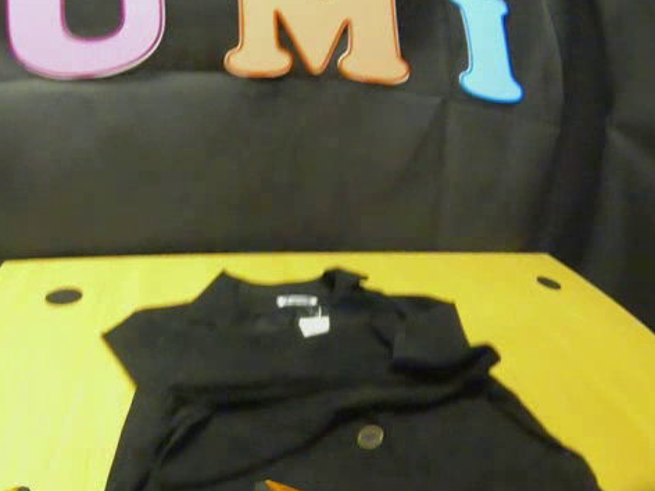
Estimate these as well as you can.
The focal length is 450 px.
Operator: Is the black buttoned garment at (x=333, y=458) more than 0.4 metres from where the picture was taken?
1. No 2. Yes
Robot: 1
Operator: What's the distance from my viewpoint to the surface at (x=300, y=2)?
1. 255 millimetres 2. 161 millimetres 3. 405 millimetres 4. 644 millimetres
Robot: 4
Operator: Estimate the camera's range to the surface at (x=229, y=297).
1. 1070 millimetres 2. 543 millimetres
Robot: 2
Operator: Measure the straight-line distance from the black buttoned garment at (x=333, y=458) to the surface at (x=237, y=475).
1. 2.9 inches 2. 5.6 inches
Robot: 1
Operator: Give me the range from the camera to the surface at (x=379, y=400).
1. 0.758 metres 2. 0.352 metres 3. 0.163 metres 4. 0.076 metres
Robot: 2
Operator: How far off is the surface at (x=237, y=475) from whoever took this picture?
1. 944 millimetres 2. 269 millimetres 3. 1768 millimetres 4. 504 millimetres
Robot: 2
